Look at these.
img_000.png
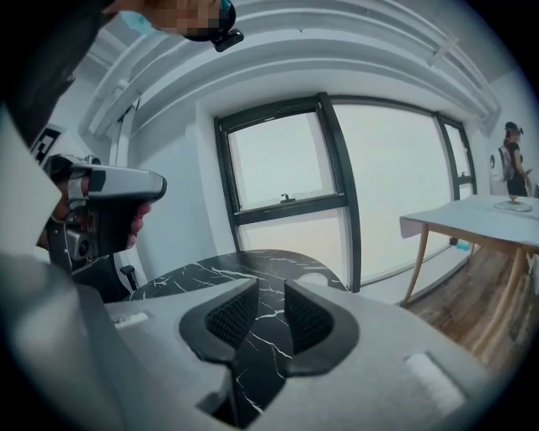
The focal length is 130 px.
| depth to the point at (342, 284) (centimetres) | 27.3 |
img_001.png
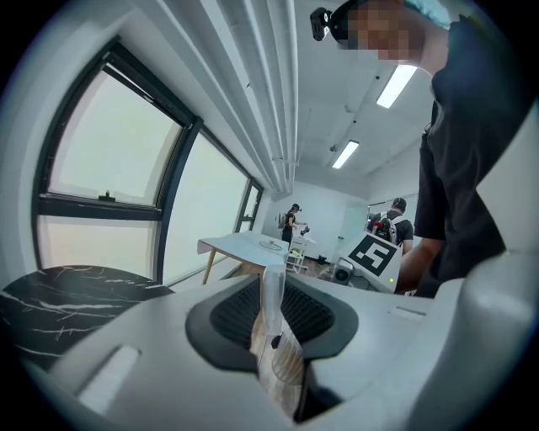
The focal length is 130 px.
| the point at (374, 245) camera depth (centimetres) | 14.9 |
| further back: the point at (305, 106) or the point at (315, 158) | point at (315, 158) |
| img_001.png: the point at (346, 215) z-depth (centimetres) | 400.3 |
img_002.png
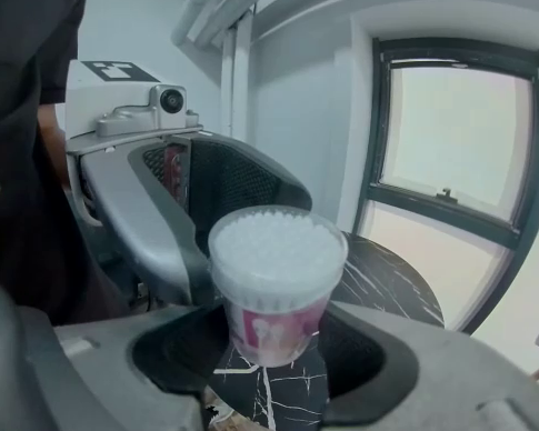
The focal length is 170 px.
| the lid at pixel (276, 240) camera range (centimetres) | 6.8 |
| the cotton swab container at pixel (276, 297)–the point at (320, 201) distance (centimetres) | 87.1 |
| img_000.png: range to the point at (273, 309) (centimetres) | 25.6 |
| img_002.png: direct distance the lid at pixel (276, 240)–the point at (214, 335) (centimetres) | 6.0 |
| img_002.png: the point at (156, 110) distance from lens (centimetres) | 9.7 |
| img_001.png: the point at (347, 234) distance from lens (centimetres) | 392.2 |
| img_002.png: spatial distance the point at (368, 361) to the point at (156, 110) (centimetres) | 18.5 |
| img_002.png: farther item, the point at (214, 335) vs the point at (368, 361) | point at (214, 335) |
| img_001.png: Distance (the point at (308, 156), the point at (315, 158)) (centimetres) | 27.0 |
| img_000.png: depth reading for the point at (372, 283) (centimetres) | 93.6 |
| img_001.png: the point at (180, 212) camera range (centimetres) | 113.7 |
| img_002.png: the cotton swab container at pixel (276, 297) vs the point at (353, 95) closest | cotton swab container at pixel (276, 297) |
